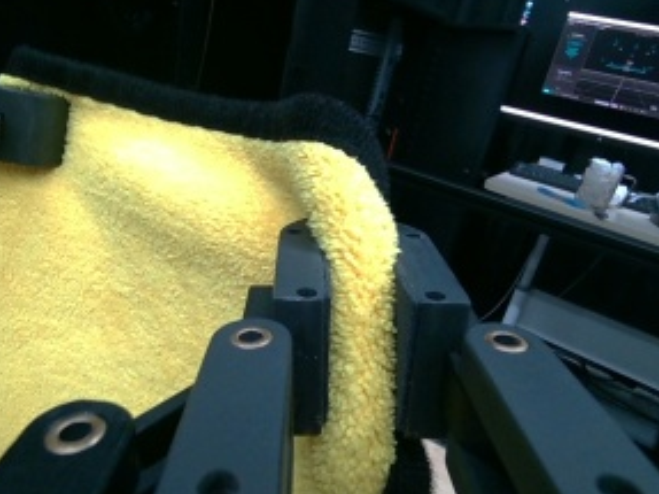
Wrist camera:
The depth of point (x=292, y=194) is 11 cm.
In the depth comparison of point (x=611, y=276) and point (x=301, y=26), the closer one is point (x=301, y=26).
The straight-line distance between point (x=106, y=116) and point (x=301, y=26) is 127 cm.
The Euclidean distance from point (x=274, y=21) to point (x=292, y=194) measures 134 cm.
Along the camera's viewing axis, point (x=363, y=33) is 182 cm out.
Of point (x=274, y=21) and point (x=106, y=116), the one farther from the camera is point (x=274, y=21).
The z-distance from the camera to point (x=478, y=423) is 7 cm.
